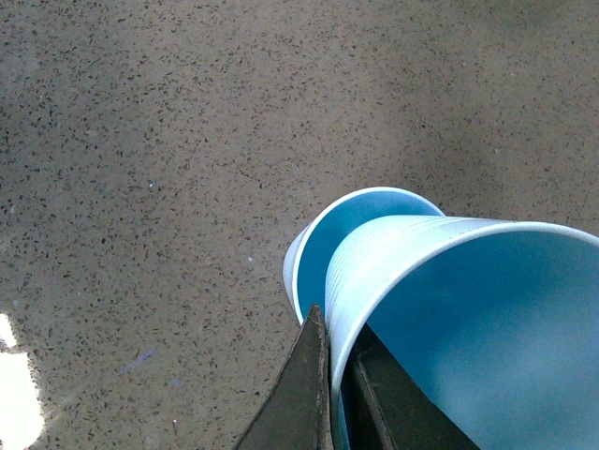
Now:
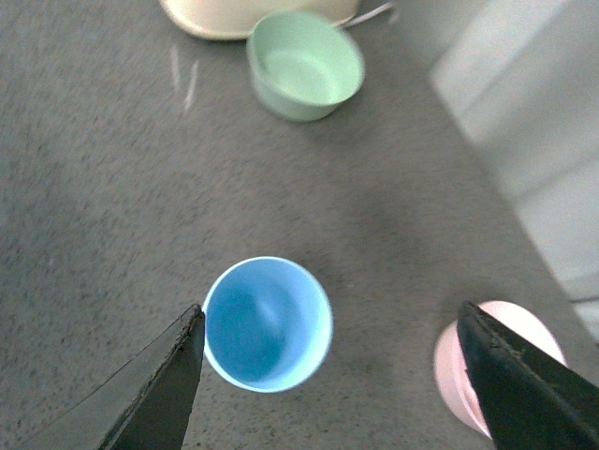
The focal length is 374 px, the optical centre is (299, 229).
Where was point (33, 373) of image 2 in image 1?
[66, 276]
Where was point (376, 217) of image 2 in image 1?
[529, 143]
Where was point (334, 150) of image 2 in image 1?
[491, 33]
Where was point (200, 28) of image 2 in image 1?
out of view
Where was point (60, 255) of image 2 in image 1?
[104, 127]
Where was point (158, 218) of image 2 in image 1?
[237, 96]
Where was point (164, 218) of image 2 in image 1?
[244, 97]
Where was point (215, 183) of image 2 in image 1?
[319, 56]
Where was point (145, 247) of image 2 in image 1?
[216, 134]
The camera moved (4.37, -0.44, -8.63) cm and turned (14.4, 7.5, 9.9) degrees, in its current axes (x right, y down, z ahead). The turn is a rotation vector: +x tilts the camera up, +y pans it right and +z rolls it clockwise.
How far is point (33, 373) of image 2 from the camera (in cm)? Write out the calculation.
In image 1: (66, 276)
Lens distortion: small
With the camera's turn undone = (66, 276) rotated by (-14.4, -7.5, -9.9) degrees = (-10, 440)
Disparity in y = 440 - 373 = 67 px
Pixels from centre = 440 - 229 = 211 px
Depth = (focal length * move down - pixels from centre * move ahead) / disparity = (374 * (-0.44) - 211 * (-8.63)) / 67 = (-164.56 - (-1820.93)) / 67 = 1656.37 / 67 = 24.7 cm
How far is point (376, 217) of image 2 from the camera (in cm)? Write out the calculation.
In image 1: (529, 143)
Lens distortion: small
With the camera's turn undone = (529, 143) rotated by (-14.4, -7.5, -9.9) degrees = (451, 210)
Disparity in x = 451 - 376 = 75 px
Pixels from centre = 451 - 299 = 152 px
Depth = (focal length * move right - pixels from centre * move ahead) / disparity = (374 * 4.37 - 152 * (-8.63)) / 75 = (1634.38 - (-1311.76)) / 75 = 2946.14 / 75 = 39.3 cm
